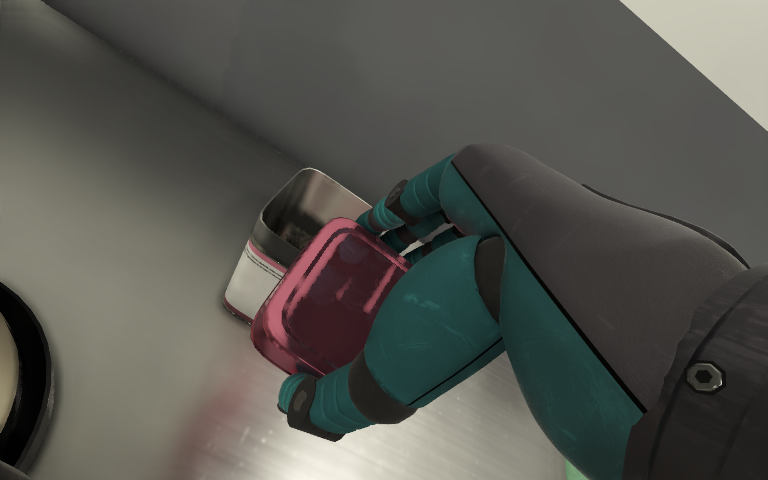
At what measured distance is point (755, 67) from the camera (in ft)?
0.89

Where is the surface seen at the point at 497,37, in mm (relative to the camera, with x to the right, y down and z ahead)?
(92, -164, 300)

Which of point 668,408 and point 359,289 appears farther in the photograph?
point 359,289

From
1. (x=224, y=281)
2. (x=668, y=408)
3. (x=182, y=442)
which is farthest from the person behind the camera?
(x=224, y=281)

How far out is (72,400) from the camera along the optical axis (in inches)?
8.64

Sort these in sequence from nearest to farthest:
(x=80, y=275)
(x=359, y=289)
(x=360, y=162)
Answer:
1. (x=359, y=289)
2. (x=80, y=275)
3. (x=360, y=162)

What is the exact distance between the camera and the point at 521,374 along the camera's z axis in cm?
7.0

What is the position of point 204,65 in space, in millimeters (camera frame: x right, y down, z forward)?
(-186, -180, 382)

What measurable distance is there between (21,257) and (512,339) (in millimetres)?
319

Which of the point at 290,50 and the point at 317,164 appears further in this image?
the point at 317,164

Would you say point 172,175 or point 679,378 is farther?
point 172,175

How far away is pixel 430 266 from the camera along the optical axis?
88 mm

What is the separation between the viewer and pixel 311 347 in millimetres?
149

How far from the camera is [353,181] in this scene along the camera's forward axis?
43.2 centimetres

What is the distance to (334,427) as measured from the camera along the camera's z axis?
4.50 inches

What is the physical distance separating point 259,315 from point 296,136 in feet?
0.98

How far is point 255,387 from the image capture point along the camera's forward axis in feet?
0.90

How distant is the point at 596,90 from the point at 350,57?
0.21m

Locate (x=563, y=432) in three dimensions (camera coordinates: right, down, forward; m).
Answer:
(0.029, 0.031, 0.060)

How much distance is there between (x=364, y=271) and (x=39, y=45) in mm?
406

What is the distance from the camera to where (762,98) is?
282 millimetres

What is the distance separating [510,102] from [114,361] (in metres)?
0.36

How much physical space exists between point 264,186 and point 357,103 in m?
0.13
